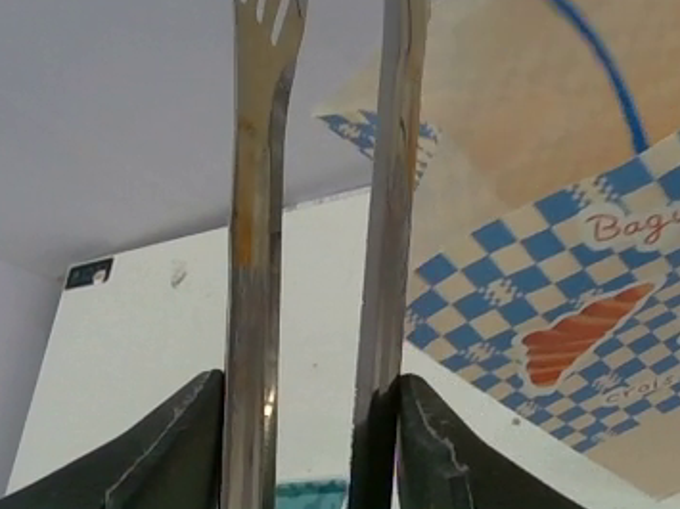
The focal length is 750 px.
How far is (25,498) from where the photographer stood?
0.272ft

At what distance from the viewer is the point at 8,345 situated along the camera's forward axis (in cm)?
102.6

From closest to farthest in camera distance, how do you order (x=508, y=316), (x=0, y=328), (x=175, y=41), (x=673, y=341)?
(x=508, y=316) → (x=673, y=341) → (x=175, y=41) → (x=0, y=328)

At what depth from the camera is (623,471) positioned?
0.400 m

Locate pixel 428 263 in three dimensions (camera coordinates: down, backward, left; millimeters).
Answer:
(3, -248, -29)

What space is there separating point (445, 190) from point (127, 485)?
0.685 feet

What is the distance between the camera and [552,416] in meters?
0.337

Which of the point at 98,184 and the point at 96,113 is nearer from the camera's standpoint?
the point at 96,113

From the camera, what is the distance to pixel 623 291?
269mm

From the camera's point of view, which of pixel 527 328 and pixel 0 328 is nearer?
pixel 527 328

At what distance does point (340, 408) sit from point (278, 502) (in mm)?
96

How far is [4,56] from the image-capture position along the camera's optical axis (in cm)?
62.2

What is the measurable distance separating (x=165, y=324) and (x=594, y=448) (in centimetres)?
57.4

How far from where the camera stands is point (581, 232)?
241mm

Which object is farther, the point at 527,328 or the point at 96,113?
the point at 96,113

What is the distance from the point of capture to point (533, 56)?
32.0 cm

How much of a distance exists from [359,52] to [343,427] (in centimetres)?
29.7

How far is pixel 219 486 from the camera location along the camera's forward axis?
0.427ft

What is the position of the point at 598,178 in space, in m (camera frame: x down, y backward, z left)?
(-0.023, -0.226, -0.077)

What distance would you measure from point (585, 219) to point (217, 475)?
0.504 ft

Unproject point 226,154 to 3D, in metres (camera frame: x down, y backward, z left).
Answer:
(-0.094, -0.717, 0.106)

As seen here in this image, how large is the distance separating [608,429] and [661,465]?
7.0 cm

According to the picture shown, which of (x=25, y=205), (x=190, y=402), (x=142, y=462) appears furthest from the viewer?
(x=25, y=205)
